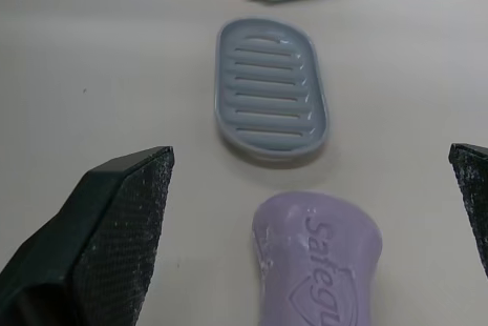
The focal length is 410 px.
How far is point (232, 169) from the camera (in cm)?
19.7
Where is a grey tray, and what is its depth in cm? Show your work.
Location: (270, 99)
Endpoints: (215, 88), (322, 88)
Size in the image = 322 - 215 = 107 px
True size: about 6.1 cm
Distance from the camera = focal length * true size / size in the image = 410 * 6.1 / 107 = 23.4 cm
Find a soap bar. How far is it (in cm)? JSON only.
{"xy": [317, 243], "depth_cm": 14.7}
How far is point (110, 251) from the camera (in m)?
0.066
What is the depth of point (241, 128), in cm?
20.4
